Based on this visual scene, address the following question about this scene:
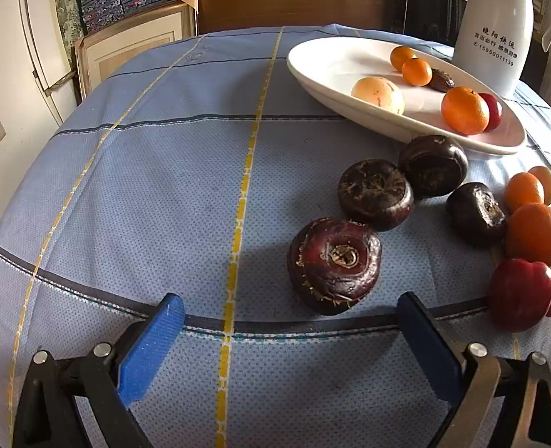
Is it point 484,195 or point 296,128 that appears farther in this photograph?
point 296,128

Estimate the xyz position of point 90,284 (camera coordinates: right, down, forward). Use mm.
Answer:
(-112, 36, 121)

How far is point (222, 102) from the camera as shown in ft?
0.735

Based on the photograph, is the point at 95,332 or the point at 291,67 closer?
the point at 95,332

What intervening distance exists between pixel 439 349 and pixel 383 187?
0.084 meters

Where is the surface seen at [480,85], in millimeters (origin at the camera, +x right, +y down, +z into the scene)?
(259, -179, 211)

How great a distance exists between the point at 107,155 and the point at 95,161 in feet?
0.047

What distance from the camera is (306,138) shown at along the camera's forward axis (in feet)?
0.600

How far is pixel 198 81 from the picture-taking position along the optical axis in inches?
10.36

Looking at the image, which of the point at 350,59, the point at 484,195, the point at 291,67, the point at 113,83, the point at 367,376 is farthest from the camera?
the point at 113,83

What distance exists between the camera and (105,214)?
0.497ft

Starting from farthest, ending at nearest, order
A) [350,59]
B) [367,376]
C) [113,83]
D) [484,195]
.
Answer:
1. [113,83]
2. [350,59]
3. [484,195]
4. [367,376]

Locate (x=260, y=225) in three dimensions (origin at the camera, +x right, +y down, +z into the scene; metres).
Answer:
(-0.008, 0.001, 0.140)

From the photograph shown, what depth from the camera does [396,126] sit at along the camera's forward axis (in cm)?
13.8

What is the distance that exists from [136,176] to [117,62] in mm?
1138

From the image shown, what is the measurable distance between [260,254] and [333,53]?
0.882 ft

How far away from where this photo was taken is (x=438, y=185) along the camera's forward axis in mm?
127

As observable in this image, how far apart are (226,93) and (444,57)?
45.6cm

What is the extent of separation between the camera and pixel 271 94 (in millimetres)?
228

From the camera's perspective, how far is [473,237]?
0.116 m

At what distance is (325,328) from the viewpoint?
0.106 m

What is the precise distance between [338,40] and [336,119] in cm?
16.2
